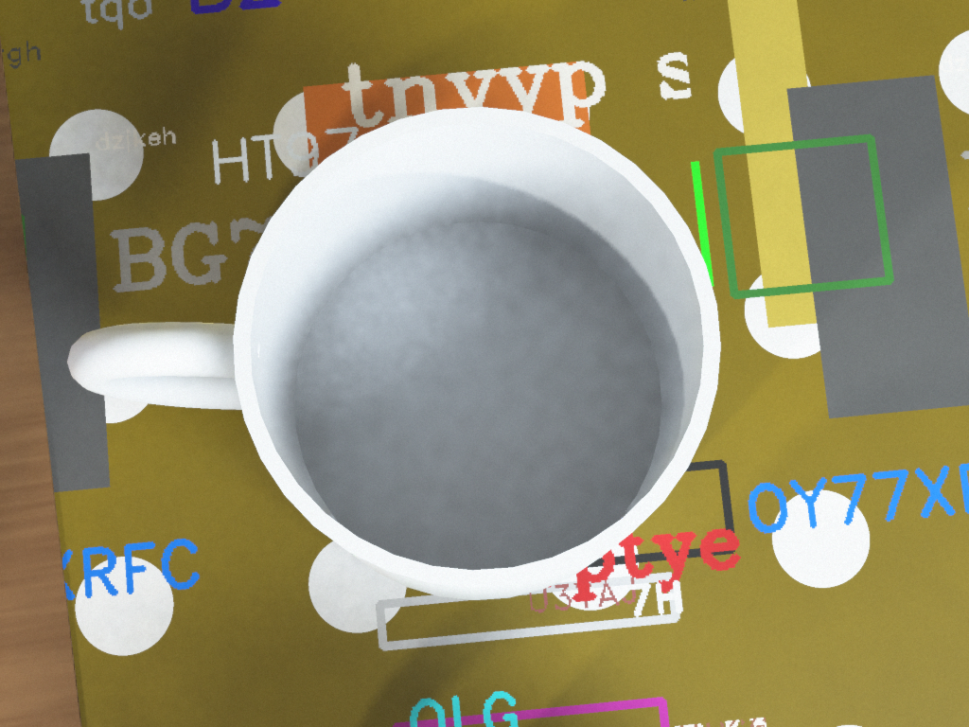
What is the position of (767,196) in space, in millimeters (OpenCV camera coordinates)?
(64, -38, 395)

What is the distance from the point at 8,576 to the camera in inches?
14.97

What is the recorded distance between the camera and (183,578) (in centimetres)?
38.1

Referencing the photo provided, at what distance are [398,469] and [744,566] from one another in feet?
0.26

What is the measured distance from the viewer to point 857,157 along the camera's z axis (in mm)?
397

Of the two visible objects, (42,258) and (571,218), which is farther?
(42,258)

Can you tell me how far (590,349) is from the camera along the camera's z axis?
38.6cm

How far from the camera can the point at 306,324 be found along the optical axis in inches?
14.88

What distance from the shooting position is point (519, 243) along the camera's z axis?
389 millimetres

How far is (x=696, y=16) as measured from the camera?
15.83 inches

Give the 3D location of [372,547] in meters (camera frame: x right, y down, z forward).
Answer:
(-0.019, 0.032, 0.305)

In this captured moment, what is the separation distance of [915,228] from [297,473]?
15.4 cm

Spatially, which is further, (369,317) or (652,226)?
(369,317)

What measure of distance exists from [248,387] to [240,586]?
8.5 centimetres

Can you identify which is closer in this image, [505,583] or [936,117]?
[505,583]

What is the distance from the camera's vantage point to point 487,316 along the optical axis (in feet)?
1.27

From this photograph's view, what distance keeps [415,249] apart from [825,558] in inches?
4.43
